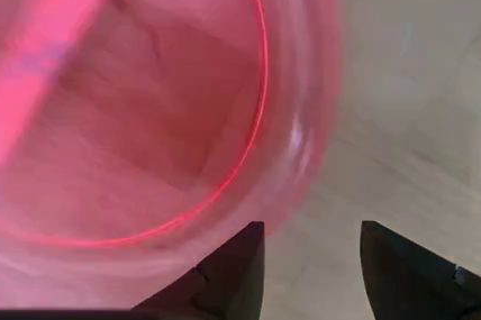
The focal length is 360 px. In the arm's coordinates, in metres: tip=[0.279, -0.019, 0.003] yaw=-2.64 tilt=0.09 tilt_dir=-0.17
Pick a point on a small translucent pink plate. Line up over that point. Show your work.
Small translucent pink plate: pixel (107, 115)
Spot straight below the gripper: (310, 220)
Offset right in the picture ≈ -0.063 m
Offset up in the picture ≈ 0.033 m
Picture right, in the arm's axes = (cos(yaw), sin(yaw)) = (cos(-2.64), sin(-2.64)) = (-0.877, -0.481)
Picture up, in the arm's axes = (-sin(yaw), cos(yaw)) = (0.481, -0.877)
Move = offset right × picture right + offset up × picture up = -0.063 × (-0.877, -0.481) + 0.033 × (0.481, -0.877) = (0.071, 0.001) m
New position = tip + move = (0.279, -0.019) + (0.071, 0.001) = (0.350, -0.018) m
Length of the move = √(0.071² + 0.001²) = 0.071 m
Lined up before the move (within 0.02 m)? 0.071 ≥ 0.02, so no
